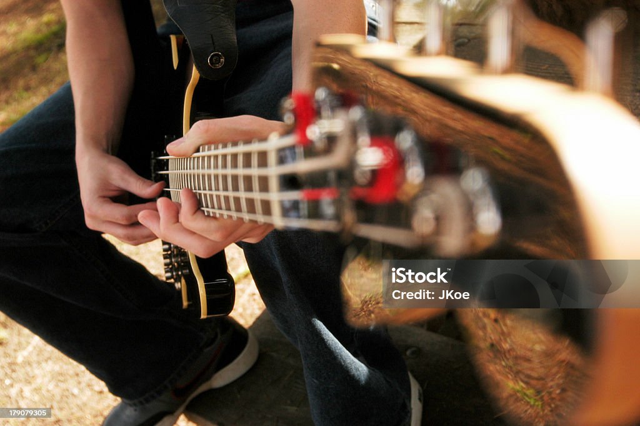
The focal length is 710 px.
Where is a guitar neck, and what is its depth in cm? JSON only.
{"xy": [252, 182], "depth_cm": 47.8}
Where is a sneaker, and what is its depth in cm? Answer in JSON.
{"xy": [194, 380], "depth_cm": 98.1}
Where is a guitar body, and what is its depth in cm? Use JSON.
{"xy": [177, 260], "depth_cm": 83.6}
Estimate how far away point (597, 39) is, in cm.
35.9
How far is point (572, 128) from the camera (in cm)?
35.0
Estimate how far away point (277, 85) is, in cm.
71.8
